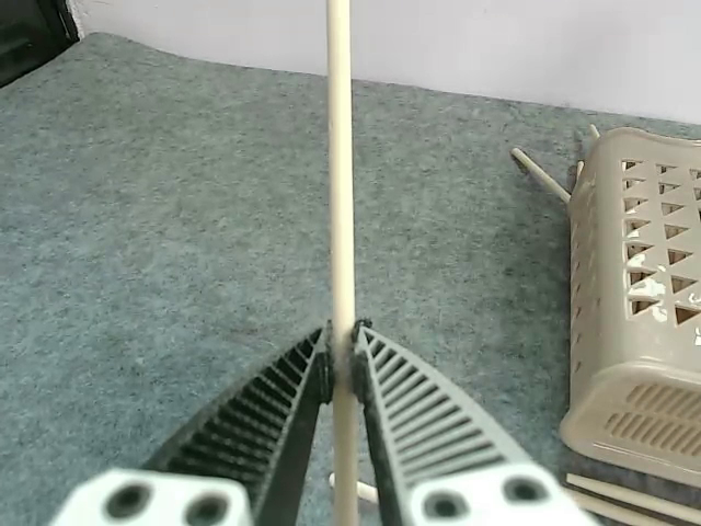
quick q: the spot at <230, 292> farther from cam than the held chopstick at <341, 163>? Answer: Yes.
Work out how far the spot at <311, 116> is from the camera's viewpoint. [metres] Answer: From the lens, the spot at <311, 116> is about 0.430 metres away.
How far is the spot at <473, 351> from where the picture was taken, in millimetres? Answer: The depth of the spot at <473, 351> is 262 millimetres.
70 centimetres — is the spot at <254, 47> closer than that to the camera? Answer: Yes.
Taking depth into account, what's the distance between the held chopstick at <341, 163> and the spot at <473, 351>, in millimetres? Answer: The distance of the held chopstick at <341, 163> from the spot at <473, 351> is about 165 millimetres.
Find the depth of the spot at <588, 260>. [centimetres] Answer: Seen from the camera, the spot at <588, 260> lies at a depth of 24.7 centimetres.
